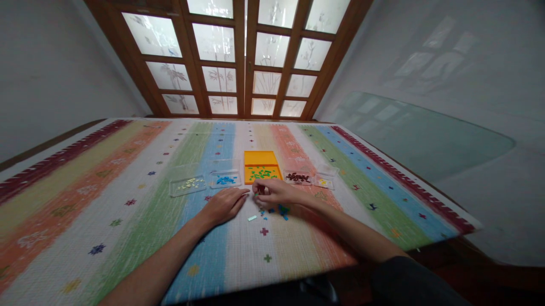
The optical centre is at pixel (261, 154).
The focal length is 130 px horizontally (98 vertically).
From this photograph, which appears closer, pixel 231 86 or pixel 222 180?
pixel 222 180

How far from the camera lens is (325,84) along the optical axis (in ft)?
6.42

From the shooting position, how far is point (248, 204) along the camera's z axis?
37.9cm

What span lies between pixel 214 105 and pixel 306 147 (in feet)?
6.37

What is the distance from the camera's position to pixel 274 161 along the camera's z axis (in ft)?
1.72

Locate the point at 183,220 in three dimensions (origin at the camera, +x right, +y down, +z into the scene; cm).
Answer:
(-19.3, 21.9, 32.9)

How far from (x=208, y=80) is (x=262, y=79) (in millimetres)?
720

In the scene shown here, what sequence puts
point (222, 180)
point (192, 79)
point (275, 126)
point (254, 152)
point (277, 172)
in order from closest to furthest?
1. point (222, 180)
2. point (277, 172)
3. point (254, 152)
4. point (275, 126)
5. point (192, 79)

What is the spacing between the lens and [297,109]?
7.631 feet

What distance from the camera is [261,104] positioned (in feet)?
7.15

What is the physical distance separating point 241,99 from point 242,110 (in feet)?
0.67

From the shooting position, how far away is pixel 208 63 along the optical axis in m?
1.55

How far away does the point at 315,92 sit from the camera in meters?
2.08

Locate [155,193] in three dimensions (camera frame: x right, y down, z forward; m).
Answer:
(-0.304, 0.151, 0.384)

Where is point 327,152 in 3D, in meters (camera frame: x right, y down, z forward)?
(0.321, -0.008, 0.636)

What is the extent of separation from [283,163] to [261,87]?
1929mm

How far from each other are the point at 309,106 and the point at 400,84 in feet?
3.77

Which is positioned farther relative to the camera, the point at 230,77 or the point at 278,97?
the point at 278,97

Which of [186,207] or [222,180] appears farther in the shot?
[222,180]

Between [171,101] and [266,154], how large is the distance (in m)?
2.11

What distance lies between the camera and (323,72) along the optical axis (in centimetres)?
184.1

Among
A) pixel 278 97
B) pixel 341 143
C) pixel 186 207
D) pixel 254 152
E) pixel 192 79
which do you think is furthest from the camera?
pixel 278 97

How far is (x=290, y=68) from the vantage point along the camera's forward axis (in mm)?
1731
